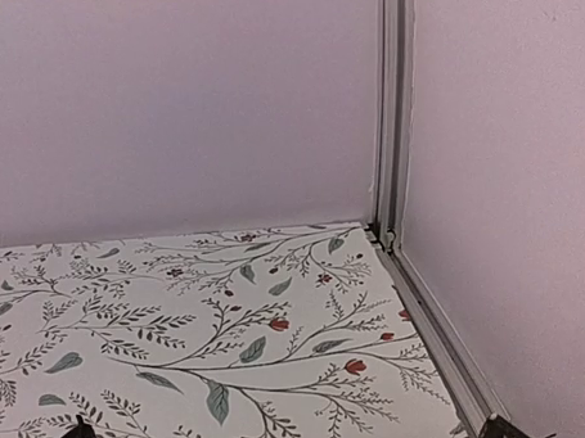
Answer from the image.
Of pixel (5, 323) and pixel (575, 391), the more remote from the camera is pixel (5, 323).
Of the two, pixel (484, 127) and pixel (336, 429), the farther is pixel (484, 127).
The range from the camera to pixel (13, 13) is 36.5 centimetres.
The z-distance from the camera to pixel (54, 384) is 27.5 centimetres.
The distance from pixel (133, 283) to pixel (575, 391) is 37.3 centimetres.
